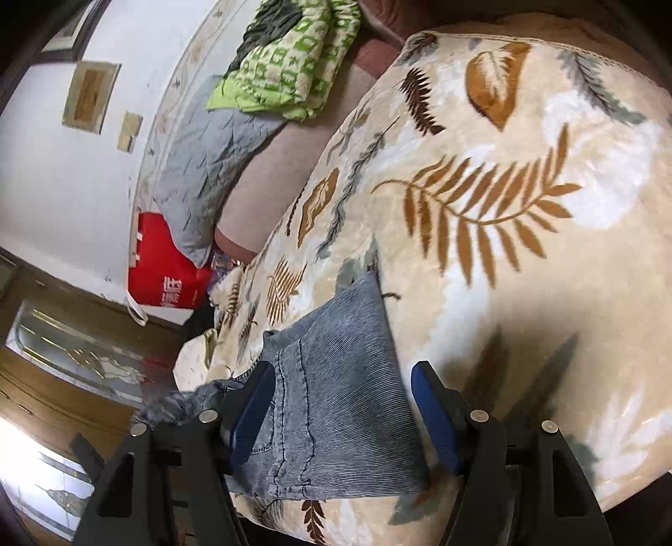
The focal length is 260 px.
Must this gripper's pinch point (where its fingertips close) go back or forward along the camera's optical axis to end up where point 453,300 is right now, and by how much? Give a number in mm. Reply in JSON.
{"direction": "forward", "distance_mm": 34}

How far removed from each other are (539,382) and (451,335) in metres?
0.068

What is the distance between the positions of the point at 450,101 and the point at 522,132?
0.424 ft

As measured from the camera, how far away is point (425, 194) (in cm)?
20.0

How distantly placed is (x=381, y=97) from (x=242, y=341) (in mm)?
596

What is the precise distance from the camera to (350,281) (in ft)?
0.928

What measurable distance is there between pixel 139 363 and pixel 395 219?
5.039 feet

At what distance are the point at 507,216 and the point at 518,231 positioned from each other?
0.052ft

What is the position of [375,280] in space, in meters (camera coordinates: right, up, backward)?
(0.032, 0.014, -0.234)

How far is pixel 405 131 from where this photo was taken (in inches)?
10.98

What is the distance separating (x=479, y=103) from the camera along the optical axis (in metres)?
0.181

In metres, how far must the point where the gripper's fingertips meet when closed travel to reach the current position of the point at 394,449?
0.076

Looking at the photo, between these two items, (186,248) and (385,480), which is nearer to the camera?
(385,480)

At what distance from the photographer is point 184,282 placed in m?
0.812

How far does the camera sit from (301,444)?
0.747ft

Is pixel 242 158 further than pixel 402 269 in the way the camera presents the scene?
Yes

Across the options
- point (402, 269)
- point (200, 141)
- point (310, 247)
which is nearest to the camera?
point (402, 269)

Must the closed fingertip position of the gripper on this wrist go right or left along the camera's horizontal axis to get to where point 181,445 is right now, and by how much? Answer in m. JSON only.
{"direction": "left", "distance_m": 0.050}

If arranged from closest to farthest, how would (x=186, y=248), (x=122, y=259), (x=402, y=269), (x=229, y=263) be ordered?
(x=402, y=269), (x=186, y=248), (x=229, y=263), (x=122, y=259)

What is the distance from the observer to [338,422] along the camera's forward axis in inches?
7.77

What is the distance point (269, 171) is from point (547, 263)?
0.657m

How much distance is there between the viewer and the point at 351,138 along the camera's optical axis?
1.392 feet

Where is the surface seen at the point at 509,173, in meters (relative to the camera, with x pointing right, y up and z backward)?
(0.126, 0.091, -0.146)

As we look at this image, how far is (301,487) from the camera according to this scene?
7.56 inches

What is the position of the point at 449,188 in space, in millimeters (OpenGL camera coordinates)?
(91, 90, -190)

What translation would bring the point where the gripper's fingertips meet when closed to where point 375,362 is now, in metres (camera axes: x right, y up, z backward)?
(0.024, -0.012, -0.055)

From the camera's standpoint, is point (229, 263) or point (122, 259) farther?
point (122, 259)
